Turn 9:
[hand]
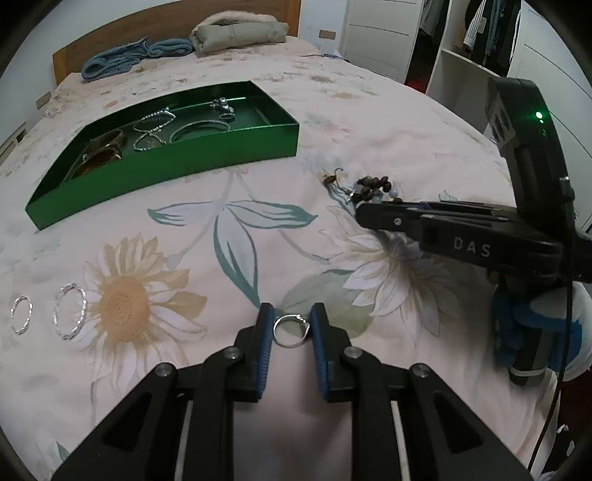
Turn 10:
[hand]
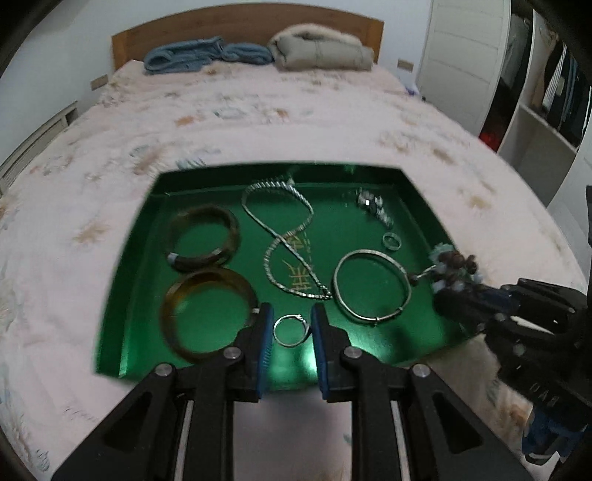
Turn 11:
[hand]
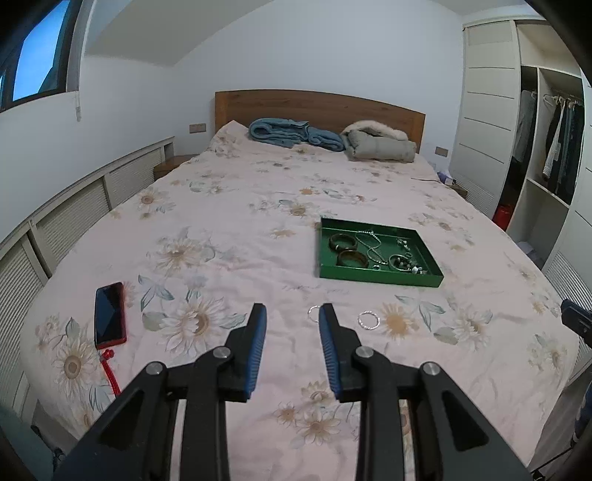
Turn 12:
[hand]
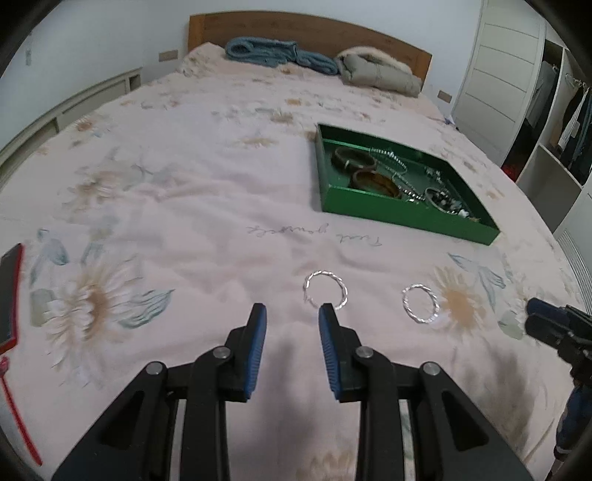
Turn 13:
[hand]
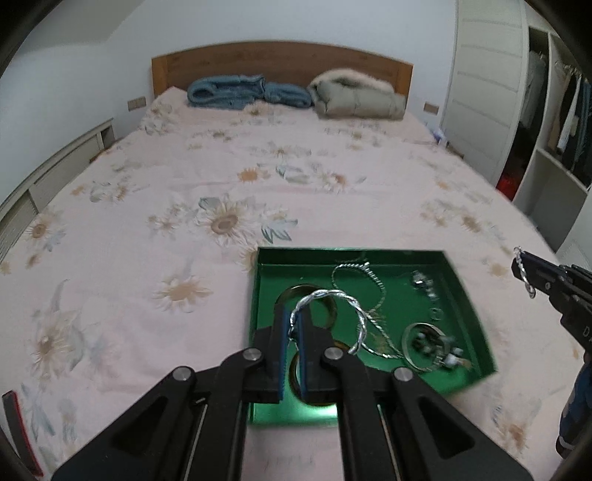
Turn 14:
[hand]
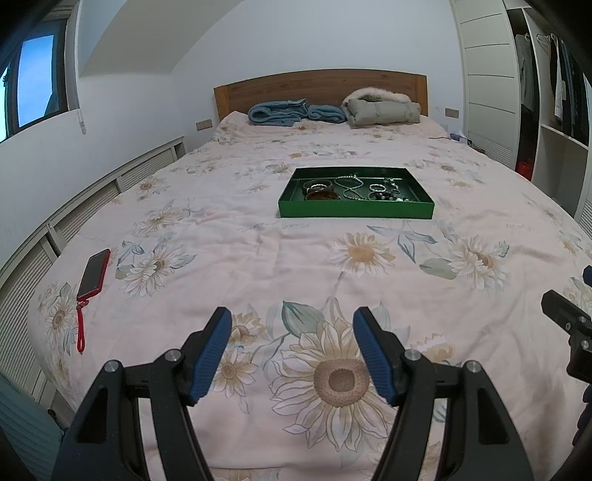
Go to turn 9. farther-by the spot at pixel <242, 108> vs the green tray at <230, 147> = 4.2 inches.
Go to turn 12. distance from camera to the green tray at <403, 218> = 9.6 inches.
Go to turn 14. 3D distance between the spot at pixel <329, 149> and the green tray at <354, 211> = 23.3 inches.
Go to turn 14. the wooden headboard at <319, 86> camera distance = 59.4 inches.
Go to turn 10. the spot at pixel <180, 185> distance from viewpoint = 9.3 inches.
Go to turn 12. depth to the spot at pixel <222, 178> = 10.5 inches.
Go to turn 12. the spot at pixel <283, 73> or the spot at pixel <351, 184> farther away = The spot at pixel <283, 73>.
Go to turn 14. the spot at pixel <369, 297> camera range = 10.1 inches.
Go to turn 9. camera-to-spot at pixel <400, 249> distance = 5.8 inches.
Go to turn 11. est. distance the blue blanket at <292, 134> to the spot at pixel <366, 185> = 29.2 inches.
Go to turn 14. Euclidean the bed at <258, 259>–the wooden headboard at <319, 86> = 70.9 inches.
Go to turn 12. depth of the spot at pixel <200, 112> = 17.4 inches.
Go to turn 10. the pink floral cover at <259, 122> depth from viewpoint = 15.2 inches.
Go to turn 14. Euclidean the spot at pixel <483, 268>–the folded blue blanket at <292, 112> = 60.2 inches.
